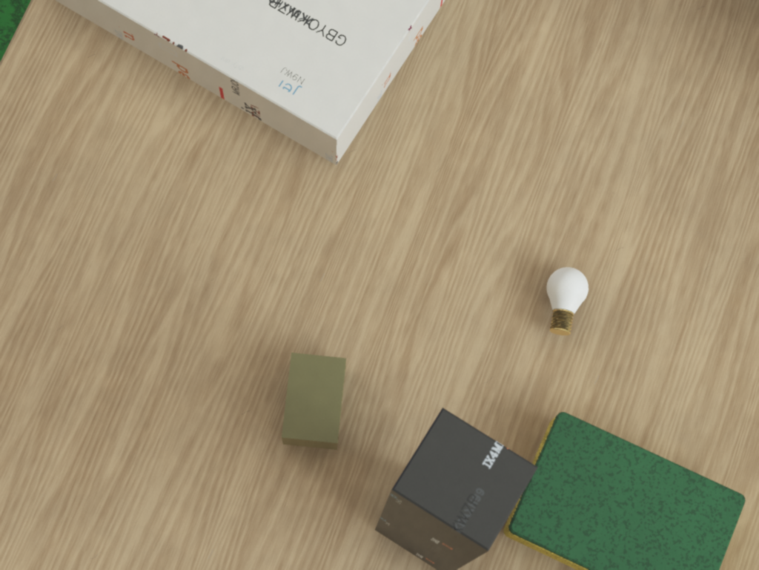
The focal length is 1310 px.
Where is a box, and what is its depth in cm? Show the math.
Position in the image: (453, 494)
Edge pixels: (406, 467), (502, 527)
Span in the image = sqrt((502 - 406)^2 + (527 - 467)^2) = 113 px
True span: about 4.4 cm
Distance from the camera = focal length * true span / span in the image = 1310 * 4.4 / 113 = 51.0 cm
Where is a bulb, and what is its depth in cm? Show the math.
Position in the image: (565, 297)
Edge pixels: (567, 267), (567, 335)
Span in the image = 335 - 267 = 68 px
True span: about 3.7 cm
Distance from the camera = focal length * true span / span in the image = 1310 * 3.7 / 68 = 71.3 cm
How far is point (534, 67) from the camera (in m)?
0.772
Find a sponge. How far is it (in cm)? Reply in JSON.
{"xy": [620, 505], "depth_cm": 67.8}
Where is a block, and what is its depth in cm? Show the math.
Position in the image: (313, 401)
Edge pixels: (309, 446), (318, 355)
Span in the image = sqrt((318 - 309)^2 + (446 - 355)^2) = 91 px
True span: about 4.8 cm
Distance from the camera = focal length * true span / span in the image = 1310 * 4.8 / 91 = 69.1 cm
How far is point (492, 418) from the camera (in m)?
0.715
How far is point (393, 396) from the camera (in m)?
0.716
